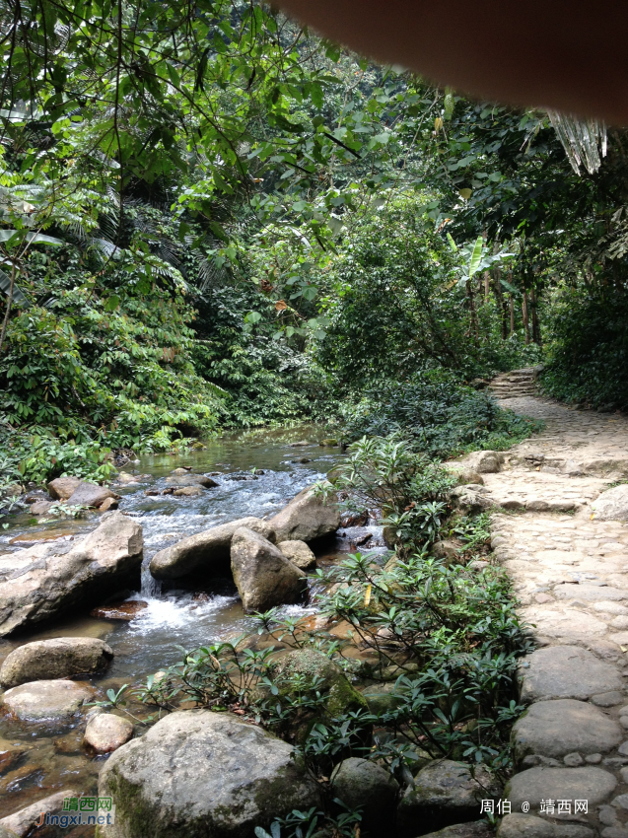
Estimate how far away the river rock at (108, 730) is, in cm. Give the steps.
Opposite edges: (84, 733), (132, 733)
Actual size ≈ 28.1 cm
Apparent size = 132 - 84 = 48 px
Focal length ≈ 560 px
Distance from the camera = focal length * actual size / apparent size = 560 * 28.1 / 48 = 327.8 cm
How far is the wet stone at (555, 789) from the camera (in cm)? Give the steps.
Opposite edges: (505, 789), (616, 786)
Actual size ≈ 36.8 cm
Apparent size = sqrt((616 - 505)^2 + (789 - 786)^2) = 111 px
Distance from the camera = focal length * actual size / apparent size = 560 * 36.8 / 111 = 185.7 cm
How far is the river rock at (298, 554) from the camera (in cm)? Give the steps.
Opposite edges: (288, 540), (315, 567)
Actual size ≈ 38.3 cm
Apparent size = sqrt((315 - 288)^2 + (567 - 540)^2) = 38 px
Distance from the camera = focal length * actual size / apparent size = 560 * 38.3 / 38 = 564.4 cm
